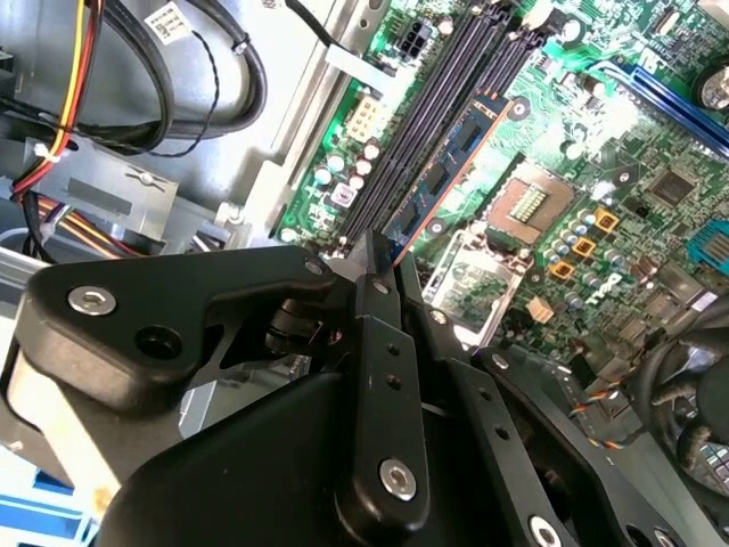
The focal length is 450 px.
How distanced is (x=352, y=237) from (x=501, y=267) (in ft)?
0.302

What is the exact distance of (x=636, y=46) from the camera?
8.35 inches

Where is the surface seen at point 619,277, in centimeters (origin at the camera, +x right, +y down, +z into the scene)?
(16.3, 0.3, 28.5)

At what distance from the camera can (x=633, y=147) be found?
23.9cm

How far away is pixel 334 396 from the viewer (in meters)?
0.081

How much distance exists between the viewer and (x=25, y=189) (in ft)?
0.622

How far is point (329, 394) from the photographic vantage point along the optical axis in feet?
0.266

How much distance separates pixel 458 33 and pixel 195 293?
0.180m

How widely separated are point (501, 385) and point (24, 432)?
0.095m

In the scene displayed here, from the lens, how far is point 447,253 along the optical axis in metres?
0.261

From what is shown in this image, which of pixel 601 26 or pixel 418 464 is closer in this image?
pixel 418 464

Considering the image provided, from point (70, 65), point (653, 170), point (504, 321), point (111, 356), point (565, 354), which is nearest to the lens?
point (111, 356)

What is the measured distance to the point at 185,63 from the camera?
0.222 metres

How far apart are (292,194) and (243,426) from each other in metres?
0.200

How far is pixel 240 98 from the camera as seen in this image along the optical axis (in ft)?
0.763

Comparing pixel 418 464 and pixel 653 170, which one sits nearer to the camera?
pixel 418 464

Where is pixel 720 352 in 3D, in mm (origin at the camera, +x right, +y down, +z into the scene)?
(179, 40, 223)
